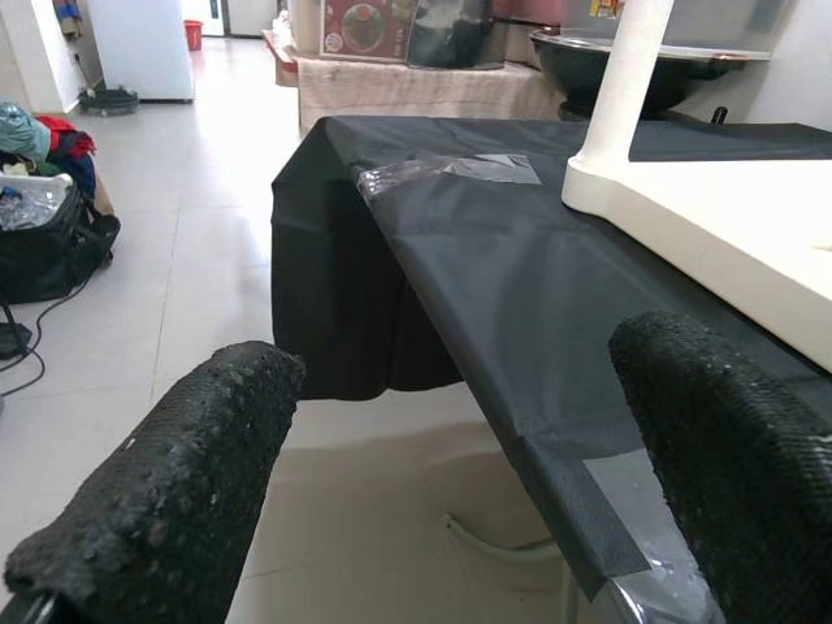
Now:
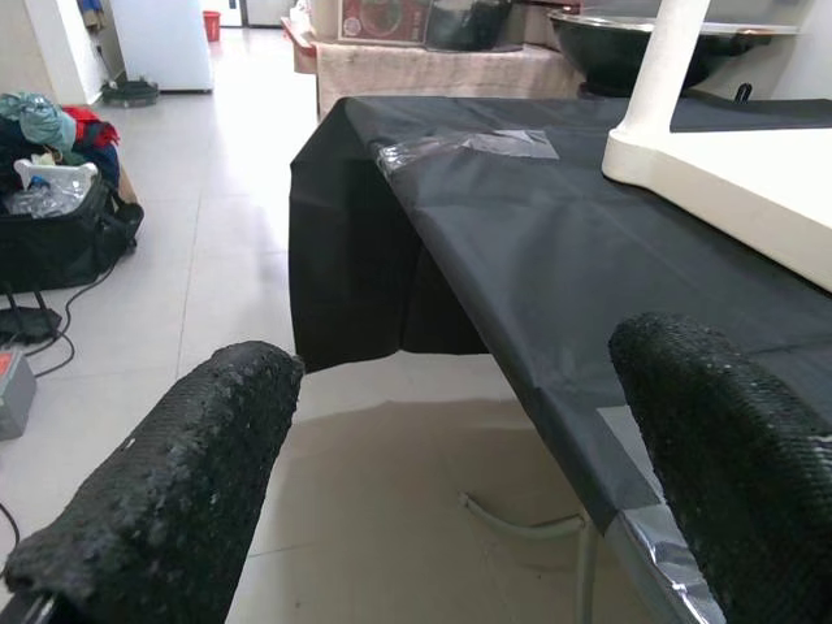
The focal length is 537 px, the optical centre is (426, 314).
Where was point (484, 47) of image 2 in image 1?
[465, 65]
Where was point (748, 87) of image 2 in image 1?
[723, 110]
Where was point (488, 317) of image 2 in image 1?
[469, 357]
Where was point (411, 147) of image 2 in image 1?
[392, 171]
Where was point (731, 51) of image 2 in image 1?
[707, 75]
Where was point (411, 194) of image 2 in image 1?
[392, 221]
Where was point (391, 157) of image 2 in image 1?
[372, 182]
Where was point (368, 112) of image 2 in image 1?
[349, 133]
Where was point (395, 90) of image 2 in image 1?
[377, 106]
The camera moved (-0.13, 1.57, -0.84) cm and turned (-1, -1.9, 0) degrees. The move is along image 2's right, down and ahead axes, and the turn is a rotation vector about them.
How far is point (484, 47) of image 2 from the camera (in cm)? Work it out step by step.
Match in image 1: (465, 65)
Lens distortion: small
Corrected for the turn = (465, 65) rotated by (1, 1.9, 0) degrees = (483, 53)
Disparity in y = 53 - 47 = 6 px, too small to triangulate
Depth ≈ 119.8 cm
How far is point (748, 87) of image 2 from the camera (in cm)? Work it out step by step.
Match in image 1: (723, 110)
Lens distortion: small
Corrected for the turn = (723, 110) rotated by (1, 1.9, 0) degrees = (749, 95)
Disparity in y = 95 - 87 = 8 px, too small to triangulate
Depth ≈ 95.9 cm
